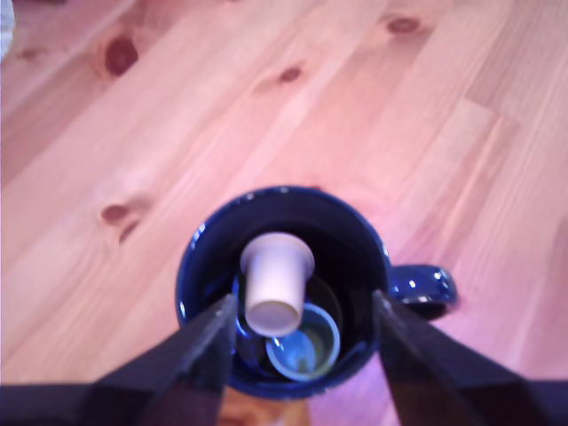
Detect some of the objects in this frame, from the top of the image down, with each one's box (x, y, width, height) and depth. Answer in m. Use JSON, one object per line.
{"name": "dark blue mug", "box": [176, 186, 281, 213], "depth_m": 0.180}
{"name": "beige plastic cup", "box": [241, 233, 73, 104], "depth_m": 0.178}

